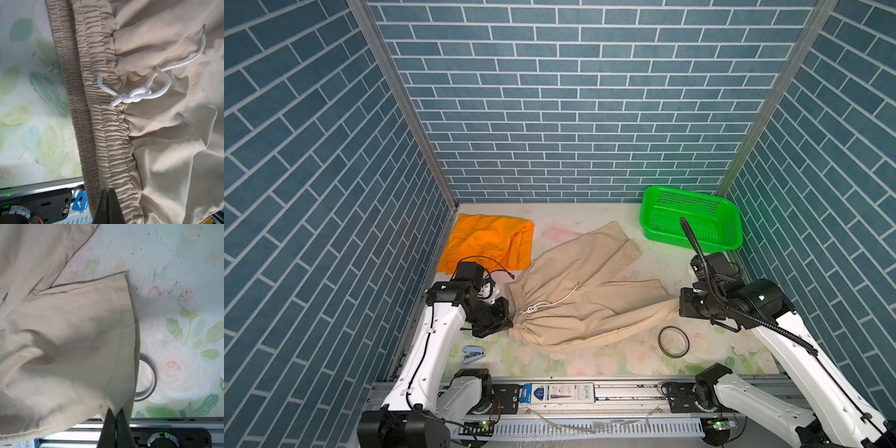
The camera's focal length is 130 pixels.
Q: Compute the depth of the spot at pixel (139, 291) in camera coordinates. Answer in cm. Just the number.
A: 27.8
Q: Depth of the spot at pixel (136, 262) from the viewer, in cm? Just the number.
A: 27.9
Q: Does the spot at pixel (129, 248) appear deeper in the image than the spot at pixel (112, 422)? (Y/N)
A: Y
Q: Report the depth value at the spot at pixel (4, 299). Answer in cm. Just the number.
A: 31.2
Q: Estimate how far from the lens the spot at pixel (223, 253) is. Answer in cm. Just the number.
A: 25.2
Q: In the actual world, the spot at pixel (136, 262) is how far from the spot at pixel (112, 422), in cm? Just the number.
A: 28.9
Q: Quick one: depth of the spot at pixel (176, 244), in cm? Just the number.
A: 26.5
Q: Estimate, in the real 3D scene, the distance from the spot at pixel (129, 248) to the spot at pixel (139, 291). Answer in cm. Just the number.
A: 9.0
